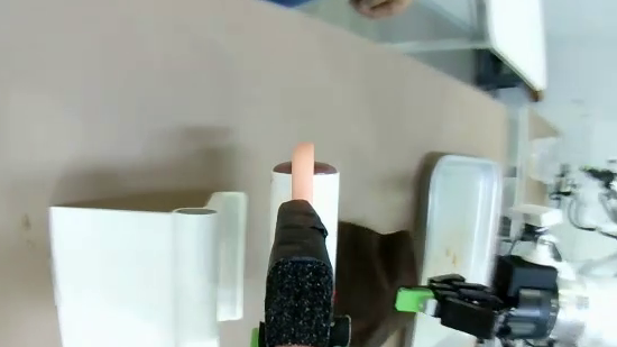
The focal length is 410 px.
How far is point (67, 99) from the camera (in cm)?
22.9
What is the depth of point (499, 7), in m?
0.72
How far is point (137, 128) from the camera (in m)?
0.27
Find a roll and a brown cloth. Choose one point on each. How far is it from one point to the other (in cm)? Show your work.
Roll: at (195, 225), depth ≈ 20.7 cm
Brown cloth: at (375, 263), depth ≈ 45.2 cm
Difference across the image ≈ 17.1 cm
Depth difference = 45.2 - 20.7 = 24.5 cm
Straight-line distance = √(difference across the image² + depth difference²) = √(17.1² + 24.5²) = 29.9 cm
